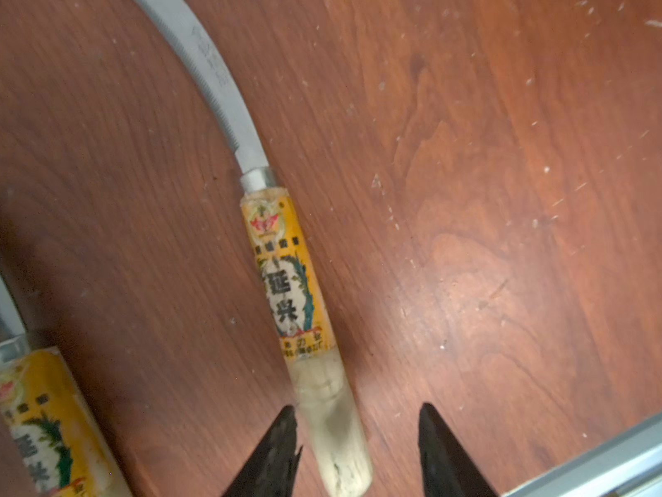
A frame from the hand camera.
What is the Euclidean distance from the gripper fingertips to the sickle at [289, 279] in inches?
2.1 inches
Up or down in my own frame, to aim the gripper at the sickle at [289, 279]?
up
